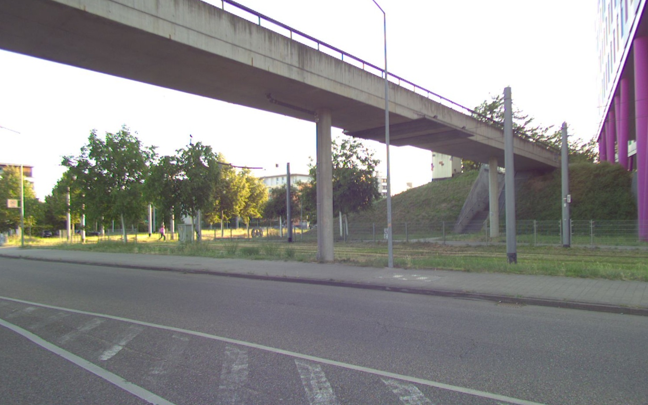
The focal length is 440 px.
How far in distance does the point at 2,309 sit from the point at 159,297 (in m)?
2.74

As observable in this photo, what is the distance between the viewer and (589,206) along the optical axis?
31416 millimetres

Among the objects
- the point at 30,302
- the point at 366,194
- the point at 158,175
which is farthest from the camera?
the point at 366,194

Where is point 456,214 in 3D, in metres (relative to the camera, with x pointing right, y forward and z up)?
(11.97, 39.08, -1.01)

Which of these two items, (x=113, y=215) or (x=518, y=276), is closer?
(x=518, y=276)

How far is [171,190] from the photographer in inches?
917

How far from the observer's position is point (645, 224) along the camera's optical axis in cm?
2502

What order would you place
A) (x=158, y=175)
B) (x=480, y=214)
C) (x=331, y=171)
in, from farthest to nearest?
(x=480, y=214), (x=158, y=175), (x=331, y=171)

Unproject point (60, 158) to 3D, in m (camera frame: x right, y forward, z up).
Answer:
(-15.84, 26.99, 2.58)

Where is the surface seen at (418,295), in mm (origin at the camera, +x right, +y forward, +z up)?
(2161, 9895, -2066)

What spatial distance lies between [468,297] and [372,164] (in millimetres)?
26510

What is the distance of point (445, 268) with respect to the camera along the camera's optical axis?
43.5 feet

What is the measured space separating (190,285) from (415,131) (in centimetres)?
1395

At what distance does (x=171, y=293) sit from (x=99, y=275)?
19.7 feet

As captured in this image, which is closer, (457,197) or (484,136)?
(484,136)

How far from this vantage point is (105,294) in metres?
10.1

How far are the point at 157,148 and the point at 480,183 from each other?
2912 centimetres

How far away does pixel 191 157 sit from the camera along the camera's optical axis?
2425 cm

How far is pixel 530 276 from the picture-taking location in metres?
11.4

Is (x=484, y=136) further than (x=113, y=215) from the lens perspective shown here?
No

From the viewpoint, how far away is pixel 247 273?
13768 millimetres

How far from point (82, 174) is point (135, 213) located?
405 cm

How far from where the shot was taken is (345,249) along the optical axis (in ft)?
89.5
